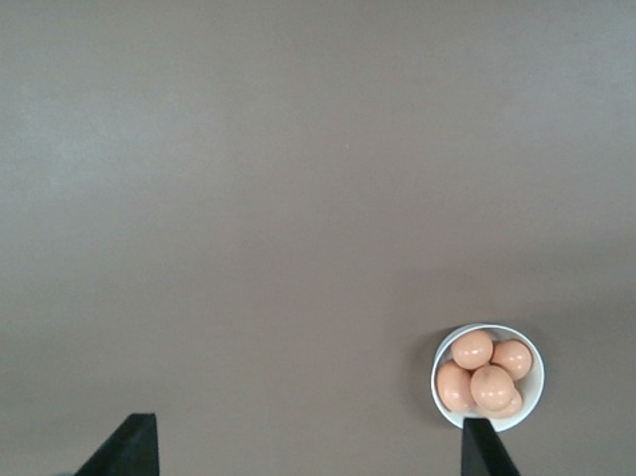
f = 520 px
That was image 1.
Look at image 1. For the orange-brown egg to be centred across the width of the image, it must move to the left.
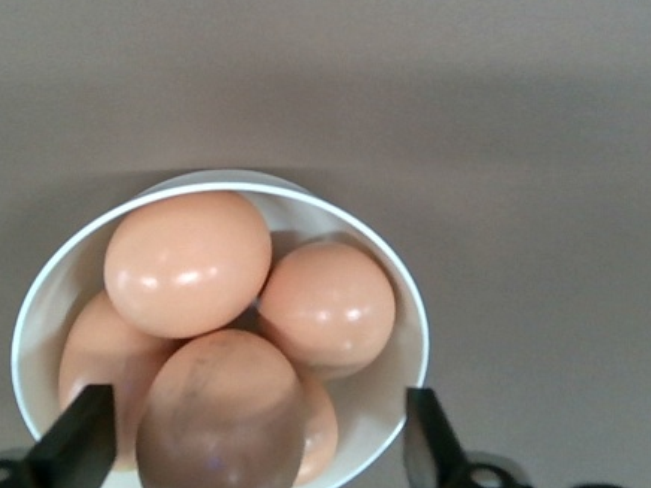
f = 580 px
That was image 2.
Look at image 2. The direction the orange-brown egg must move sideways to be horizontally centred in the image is right.
